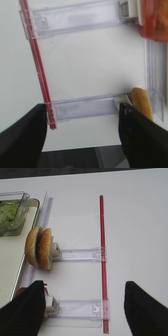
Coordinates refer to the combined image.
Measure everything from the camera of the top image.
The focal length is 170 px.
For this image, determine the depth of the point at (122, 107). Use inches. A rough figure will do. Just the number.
4
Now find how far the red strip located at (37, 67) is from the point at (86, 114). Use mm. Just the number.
111
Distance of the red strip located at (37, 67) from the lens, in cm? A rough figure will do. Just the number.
26
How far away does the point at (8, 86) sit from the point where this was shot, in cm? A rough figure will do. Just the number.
27
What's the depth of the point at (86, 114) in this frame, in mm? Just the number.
291
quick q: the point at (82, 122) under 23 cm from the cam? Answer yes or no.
No.
